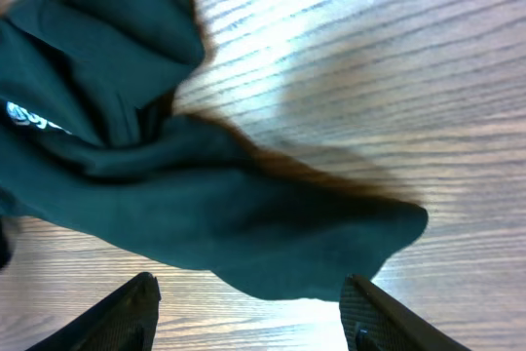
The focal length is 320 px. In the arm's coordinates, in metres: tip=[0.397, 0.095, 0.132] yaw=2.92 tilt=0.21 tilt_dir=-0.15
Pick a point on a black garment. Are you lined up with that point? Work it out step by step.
Black garment: at (139, 178)
Going straight down, the gripper lands at: (292, 140)
Offset right in the picture ≈ -0.089 m
Offset up in the picture ≈ -0.016 m
Picture right, in the arm's axes = (cos(yaw), sin(yaw)) = (cos(2.92), sin(2.92)) = (-0.976, 0.220)
Picture up, in the arm's axes = (-sin(yaw), cos(yaw)) = (-0.220, -0.976)
Move = offset right × picture right + offset up × picture up = -0.089 × (-0.976, 0.220) + (-0.016) × (-0.220, -0.976) = (0.090, -0.004) m
New position = tip + move = (0.397, 0.095) + (0.090, -0.004) = (0.487, 0.091) m
Length of the move = √(0.090² + (-0.004)²) = 0.090 m
Lined up (within 0.02 m)? 0.090 ≥ 0.02, so no
